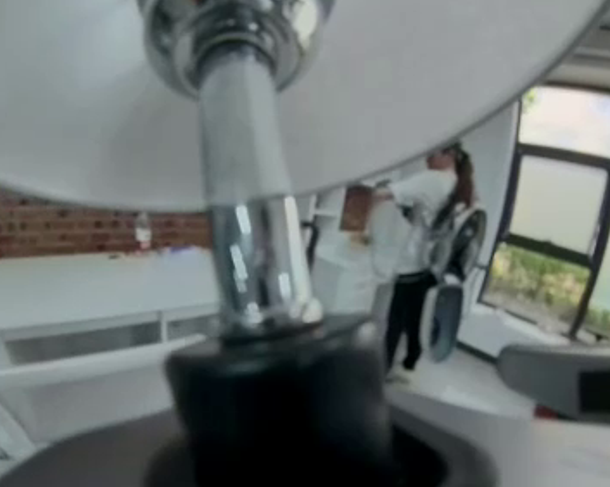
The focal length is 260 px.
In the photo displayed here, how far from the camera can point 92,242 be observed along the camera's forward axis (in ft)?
3.625

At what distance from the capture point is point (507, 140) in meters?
1.830

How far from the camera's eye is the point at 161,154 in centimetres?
13.2

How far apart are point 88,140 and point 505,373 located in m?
0.274

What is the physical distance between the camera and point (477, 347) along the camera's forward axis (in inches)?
76.34

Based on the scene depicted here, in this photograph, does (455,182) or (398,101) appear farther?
(455,182)

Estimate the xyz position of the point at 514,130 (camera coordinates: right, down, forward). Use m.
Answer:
(1.826, -1.017, 1.820)

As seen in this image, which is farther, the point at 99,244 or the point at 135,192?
the point at 99,244

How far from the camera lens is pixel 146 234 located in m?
1.052

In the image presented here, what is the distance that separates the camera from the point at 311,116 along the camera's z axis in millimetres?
141

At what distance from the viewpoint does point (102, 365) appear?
1.079 feet

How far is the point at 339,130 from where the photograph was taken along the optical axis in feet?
0.468

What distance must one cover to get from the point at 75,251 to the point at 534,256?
131.18 inches

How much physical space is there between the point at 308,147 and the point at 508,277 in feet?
8.898

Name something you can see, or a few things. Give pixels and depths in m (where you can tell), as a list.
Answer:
- black collar (273, 406)
- chrome stem (244, 218): 0.055 m

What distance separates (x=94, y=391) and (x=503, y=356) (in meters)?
0.547

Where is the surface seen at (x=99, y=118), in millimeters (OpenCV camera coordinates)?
(-111, -69, 113)
